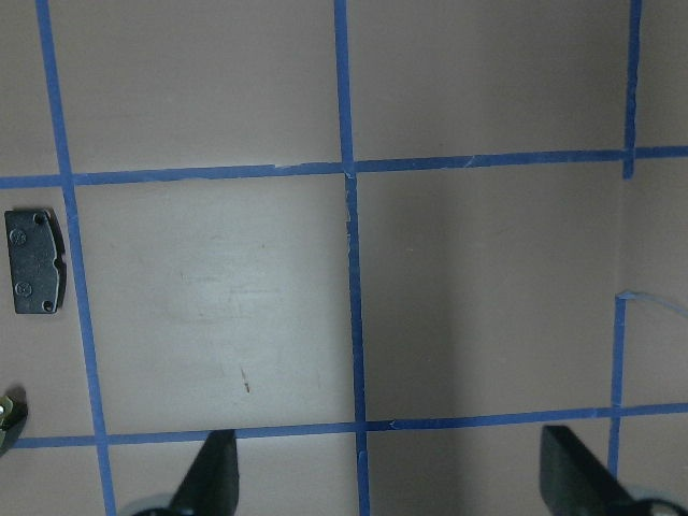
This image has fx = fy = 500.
The spot at (52, 282) is at a depth of 16.9 inches.
The spot at (357, 306) is at a depth of 17.6 inches.
Relative to the camera, the spot at (148, 471) sits at a depth of 18.5 inches.
The segment joining the spot at (177, 71) and the spot at (148, 471) has a length of 14.3 inches.
Along the camera's viewing axis, the spot at (177, 71) is 16.1 inches out.
The photo places the spot at (144, 66) at a depth of 16.1 inches.
The camera sees the spot at (581, 55) at a depth of 16.3 inches.
The distance from the camera to the spot at (393, 198) is 17.0 inches.
